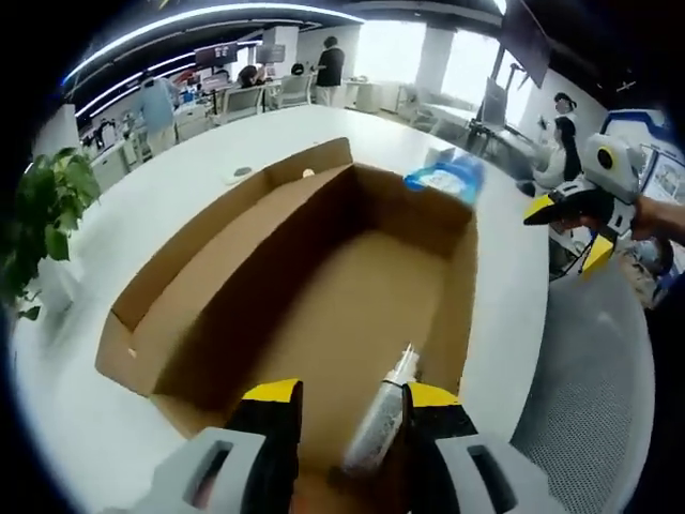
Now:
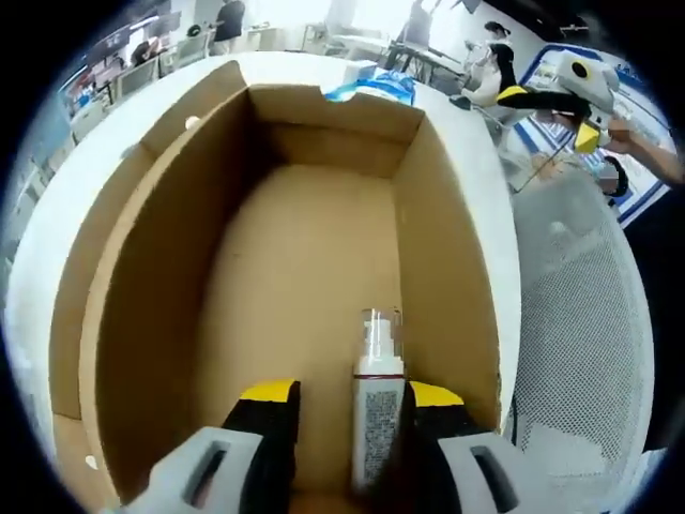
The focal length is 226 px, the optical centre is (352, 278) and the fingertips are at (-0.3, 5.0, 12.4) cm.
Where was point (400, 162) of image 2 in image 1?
[455, 246]
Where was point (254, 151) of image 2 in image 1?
[349, 211]
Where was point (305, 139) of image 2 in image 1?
[389, 212]
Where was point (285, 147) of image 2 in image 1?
[374, 214]
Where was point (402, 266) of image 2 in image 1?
[433, 328]
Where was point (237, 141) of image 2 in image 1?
[340, 202]
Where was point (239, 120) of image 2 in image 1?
[343, 185]
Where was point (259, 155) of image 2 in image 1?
[353, 216]
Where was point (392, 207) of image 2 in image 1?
[441, 281]
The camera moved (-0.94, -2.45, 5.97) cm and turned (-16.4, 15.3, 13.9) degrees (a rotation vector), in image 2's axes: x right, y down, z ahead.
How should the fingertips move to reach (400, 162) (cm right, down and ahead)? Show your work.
In image 1: (455, 246)
Lens distortion: too large to triangulate
Estimated depth ≈ 19.6 cm
Right of the camera ≈ 4.7 cm
Down from the camera ≈ -11.3 cm
Offset = (right, down, depth) − fingertips = (4.7, -11.3, 19.6) − (-0.3, 5.0, 12.4) = (5.0, -16.3, 7.2) cm
Between the fingers? no
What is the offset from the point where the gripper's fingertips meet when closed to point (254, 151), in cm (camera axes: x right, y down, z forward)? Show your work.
In image 1: (349, 211)
Lens distortion: too large to triangulate
Estimated depth ≈ 17.8 cm
Right of the camera ≈ -9.5 cm
Down from the camera ≈ -12.3 cm
Offset = (right, down, depth) − fingertips = (-9.5, -12.3, 17.8) − (-0.3, 5.0, 12.4) = (-9.2, -17.3, 5.4) cm
Between the fingers? no
